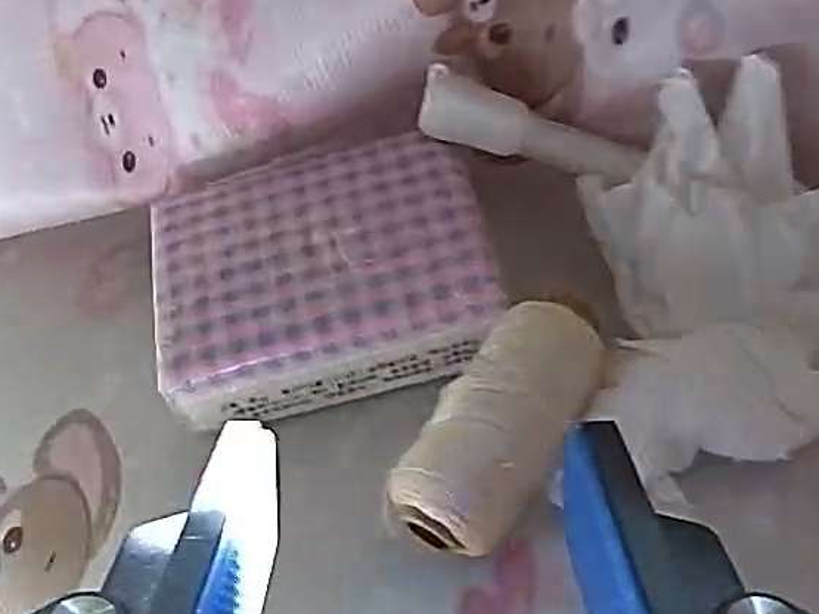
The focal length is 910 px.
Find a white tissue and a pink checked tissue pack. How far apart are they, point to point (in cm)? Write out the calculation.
White tissue: pixel (762, 291), depth ≈ 17.0 cm
Pink checked tissue pack: pixel (319, 278), depth ≈ 18.5 cm
Offset across the image ≈ 8.8 cm
Depth offset = 18.5 − 17.0 = 1.5 cm
Straight-line distance = √(offset across the image² + depth offset²) = √(8.8² + 1.5²) = 8.9 cm
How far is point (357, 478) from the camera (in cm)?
18.0
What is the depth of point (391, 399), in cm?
19.4
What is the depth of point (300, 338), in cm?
17.8
